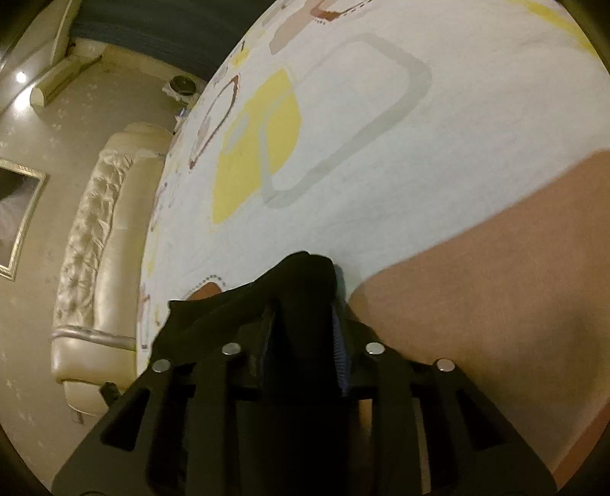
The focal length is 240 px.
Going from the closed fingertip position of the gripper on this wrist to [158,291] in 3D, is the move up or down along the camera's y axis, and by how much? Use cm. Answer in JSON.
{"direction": "down", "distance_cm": 8.6}

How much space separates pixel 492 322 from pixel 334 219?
95 millimetres

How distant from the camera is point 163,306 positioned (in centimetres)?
44.9

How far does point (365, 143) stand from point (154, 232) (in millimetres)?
974

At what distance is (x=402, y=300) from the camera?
9.1 cm

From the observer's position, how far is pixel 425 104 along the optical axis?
9.5 centimetres

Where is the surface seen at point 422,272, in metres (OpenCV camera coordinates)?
(0.048, 0.011, 0.087)

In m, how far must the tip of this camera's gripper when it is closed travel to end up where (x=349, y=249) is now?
0.042

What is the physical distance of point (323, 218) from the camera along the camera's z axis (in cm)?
13.7

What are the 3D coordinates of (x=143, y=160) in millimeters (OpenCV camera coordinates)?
(-1134, -600, 1280)

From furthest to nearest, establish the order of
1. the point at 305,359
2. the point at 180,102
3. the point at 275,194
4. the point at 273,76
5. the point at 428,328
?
1. the point at 180,102
2. the point at 273,76
3. the point at 275,194
4. the point at 305,359
5. the point at 428,328

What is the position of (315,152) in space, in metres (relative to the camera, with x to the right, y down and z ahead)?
(0.008, -0.065, 0.155)

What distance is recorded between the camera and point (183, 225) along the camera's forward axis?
0.420 meters

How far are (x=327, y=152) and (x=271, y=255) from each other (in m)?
0.082

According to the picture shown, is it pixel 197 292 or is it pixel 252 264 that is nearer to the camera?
pixel 252 264

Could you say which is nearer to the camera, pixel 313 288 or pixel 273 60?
pixel 313 288

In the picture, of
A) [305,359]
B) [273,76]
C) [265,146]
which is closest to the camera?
[305,359]

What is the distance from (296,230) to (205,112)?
72.8cm

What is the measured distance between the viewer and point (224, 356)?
73 millimetres

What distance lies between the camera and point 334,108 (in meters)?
0.150

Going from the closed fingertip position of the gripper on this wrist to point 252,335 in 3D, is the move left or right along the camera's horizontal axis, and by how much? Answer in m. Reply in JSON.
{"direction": "left", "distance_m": 0.022}

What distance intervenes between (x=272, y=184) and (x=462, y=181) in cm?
14.6

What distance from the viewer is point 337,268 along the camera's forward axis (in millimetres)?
121

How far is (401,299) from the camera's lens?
0.092m

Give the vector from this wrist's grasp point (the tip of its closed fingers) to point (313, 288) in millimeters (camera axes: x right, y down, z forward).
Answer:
(3, -16, -15)

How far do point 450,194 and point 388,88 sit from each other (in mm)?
83

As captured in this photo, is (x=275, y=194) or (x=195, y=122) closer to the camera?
(x=275, y=194)
